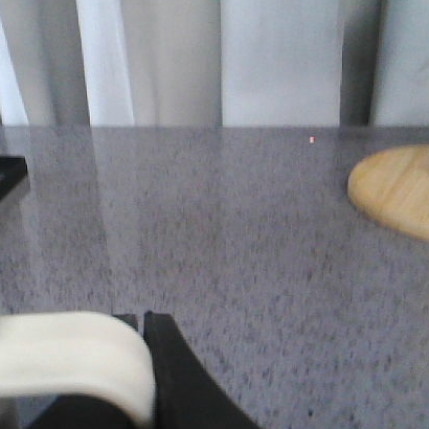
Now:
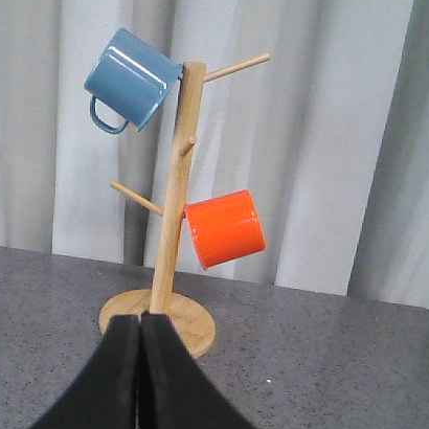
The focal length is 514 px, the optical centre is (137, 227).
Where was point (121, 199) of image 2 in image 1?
[337, 15]
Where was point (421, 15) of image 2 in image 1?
out of view
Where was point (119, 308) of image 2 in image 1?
[383, 175]
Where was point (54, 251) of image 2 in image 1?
[228, 123]
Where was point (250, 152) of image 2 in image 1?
out of view
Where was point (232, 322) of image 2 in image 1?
out of view
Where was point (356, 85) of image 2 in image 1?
out of view
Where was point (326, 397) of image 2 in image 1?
out of view
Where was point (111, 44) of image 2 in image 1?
out of view
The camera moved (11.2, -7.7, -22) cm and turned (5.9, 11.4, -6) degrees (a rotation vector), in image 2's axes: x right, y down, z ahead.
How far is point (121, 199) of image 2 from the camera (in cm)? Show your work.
Same point in image 1: (337, 15)
Lens distortion: small
With the camera's turn undone = (337, 15) rotated by (-5.9, -11.4, 6) degrees = (238, 99)
Shift in x = 238 − 121 = 117 px
Pixels from centre = 238 − 137 = 101 px
Depth = (focal length × move right − pixels from centre × move ahead) / shift = (514 × 11.2 − 101 × (-22)) / 117 = (5756.8 − (-2222)) / 117 = 7978.8 / 117 = 68.2 cm
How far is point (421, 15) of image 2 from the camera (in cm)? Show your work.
Same point in image 1: out of view, so can't triangulate
Estimated depth ≈ 57.2 cm
